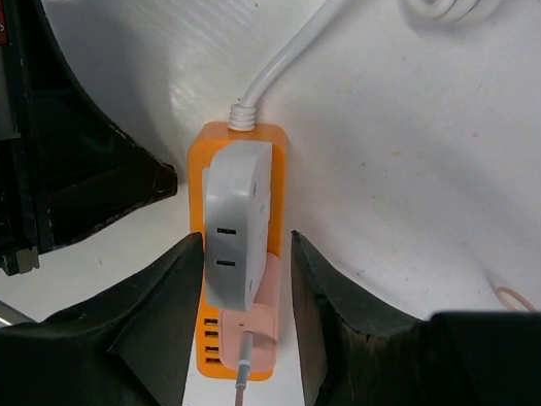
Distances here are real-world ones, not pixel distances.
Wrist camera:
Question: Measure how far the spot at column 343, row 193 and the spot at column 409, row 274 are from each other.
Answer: Approx. 71 mm

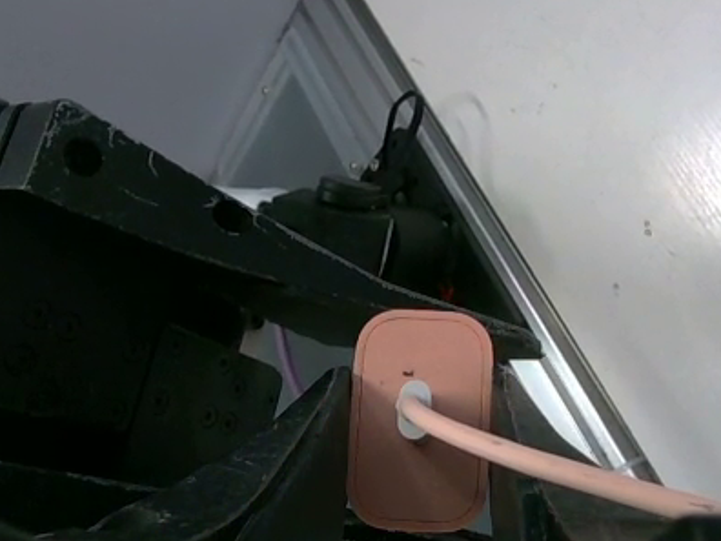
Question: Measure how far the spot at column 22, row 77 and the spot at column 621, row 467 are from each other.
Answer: Approx. 562 mm

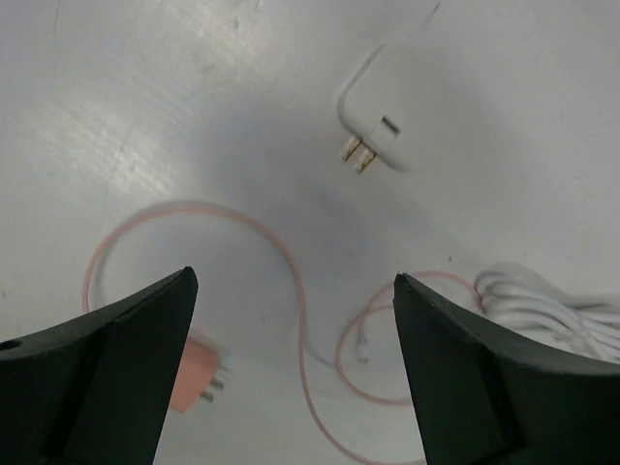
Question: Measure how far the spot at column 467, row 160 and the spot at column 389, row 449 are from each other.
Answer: Approx. 260 mm

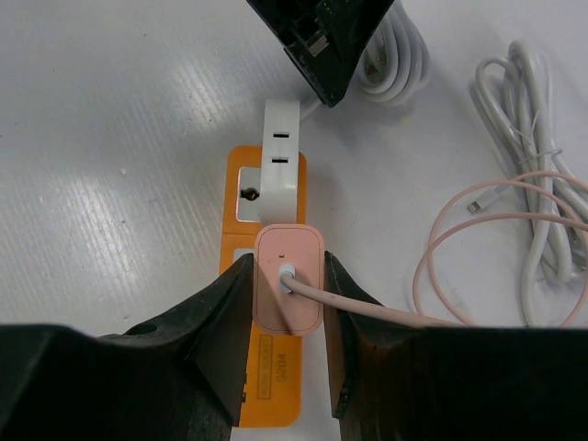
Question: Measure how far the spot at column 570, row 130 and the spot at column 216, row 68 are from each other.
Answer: Approx. 284 mm

